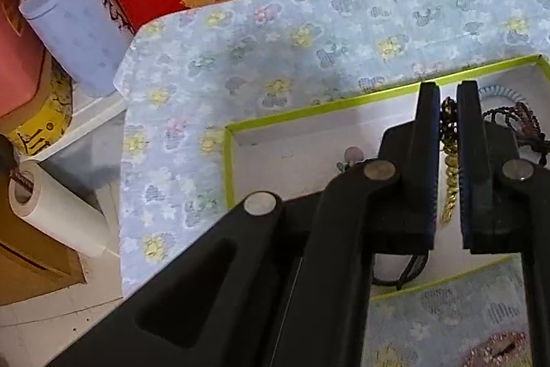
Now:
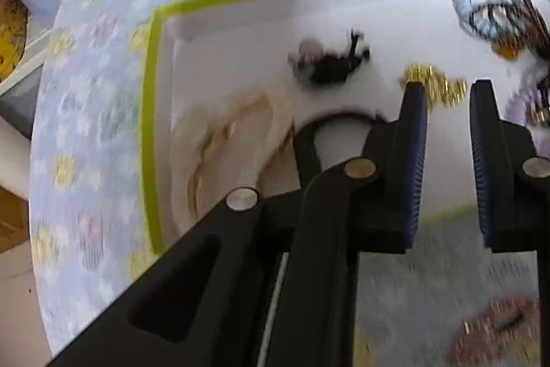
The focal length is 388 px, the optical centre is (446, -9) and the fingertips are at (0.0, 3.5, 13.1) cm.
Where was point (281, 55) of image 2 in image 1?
[331, 161]
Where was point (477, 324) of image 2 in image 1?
[480, 351]
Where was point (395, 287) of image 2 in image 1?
[421, 324]
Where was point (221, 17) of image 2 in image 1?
[279, 129]
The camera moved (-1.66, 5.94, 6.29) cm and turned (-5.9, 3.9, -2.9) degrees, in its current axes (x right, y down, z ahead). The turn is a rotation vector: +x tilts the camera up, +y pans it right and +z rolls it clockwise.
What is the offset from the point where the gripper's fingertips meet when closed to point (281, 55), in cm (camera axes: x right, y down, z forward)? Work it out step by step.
In image 1: (331, 161)
Lens distortion: too large to triangulate
Depth by eye ≈ 22.2 cm
Right of the camera ≈ -10.2 cm
Down from the camera ≈ 4.0 cm
Offset = (right, down, depth) - fingertips = (-10.2, 4.0, 22.2) - (0.0, 3.5, 13.1) = (-10.2, 0.5, 9.1) cm
Between the fingers? no
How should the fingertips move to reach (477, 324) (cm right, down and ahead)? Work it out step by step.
In image 1: (480, 351)
Lens distortion: too large to triangulate
Depth by eye ≈ 13.3 cm
Right of the camera ≈ 1.5 cm
Down from the camera ≈ 15.8 cm
Offset = (right, down, depth) - fingertips = (1.5, 15.8, 13.3) - (0.0, 3.5, 13.1) = (1.5, 12.3, 0.2) cm
Between the fingers? no
